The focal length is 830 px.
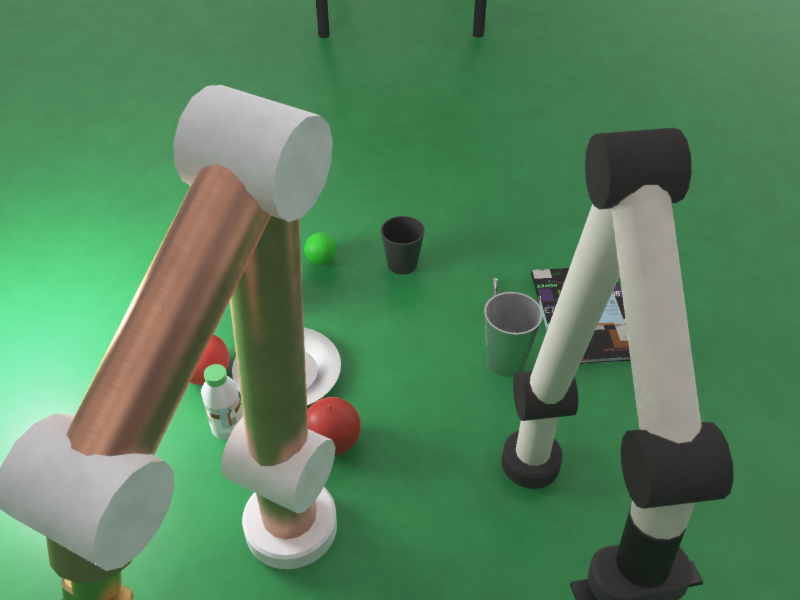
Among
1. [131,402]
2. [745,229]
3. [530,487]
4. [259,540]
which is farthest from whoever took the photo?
[745,229]

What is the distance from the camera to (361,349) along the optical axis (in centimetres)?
134.2

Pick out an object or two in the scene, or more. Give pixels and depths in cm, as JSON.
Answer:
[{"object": "cup", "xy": [402, 233], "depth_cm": 146.8}, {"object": "bottle", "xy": [221, 401], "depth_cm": 115.8}]

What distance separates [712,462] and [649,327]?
0.12 m

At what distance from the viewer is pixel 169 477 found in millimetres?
694

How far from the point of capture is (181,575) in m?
1.07

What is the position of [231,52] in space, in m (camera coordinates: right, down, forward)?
(-0.403, -0.591, 1.995)

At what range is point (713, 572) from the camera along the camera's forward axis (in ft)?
3.54

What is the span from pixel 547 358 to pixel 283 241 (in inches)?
14.36

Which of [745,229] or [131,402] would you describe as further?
[745,229]

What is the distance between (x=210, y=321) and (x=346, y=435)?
0.50 metres

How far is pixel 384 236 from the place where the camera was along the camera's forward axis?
1412mm

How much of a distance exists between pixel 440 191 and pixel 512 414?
0.54 meters

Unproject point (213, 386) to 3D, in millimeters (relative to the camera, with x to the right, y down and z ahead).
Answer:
(-256, 119, 1146)

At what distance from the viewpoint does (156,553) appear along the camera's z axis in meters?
1.09

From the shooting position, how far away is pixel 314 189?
739mm

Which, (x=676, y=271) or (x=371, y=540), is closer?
(x=676, y=271)

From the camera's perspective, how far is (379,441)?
47.96 inches
